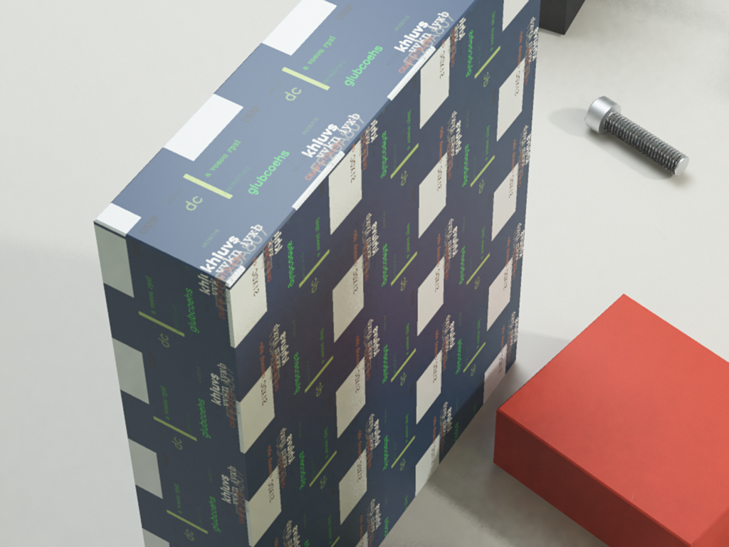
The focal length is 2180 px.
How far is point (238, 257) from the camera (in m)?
0.739
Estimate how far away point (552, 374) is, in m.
1.003
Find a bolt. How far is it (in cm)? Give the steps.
Position in the image: (633, 134)
Opposite edges: (589, 106), (684, 169)
Size in pixels = √((684 − 589)² + (169 − 106)²) = 114 px
Physical size ≈ 6.1 cm
Distance = focal length × physical size / size in pixels = 2180 × 6.1 / 114 = 116.6 cm
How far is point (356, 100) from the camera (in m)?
0.787
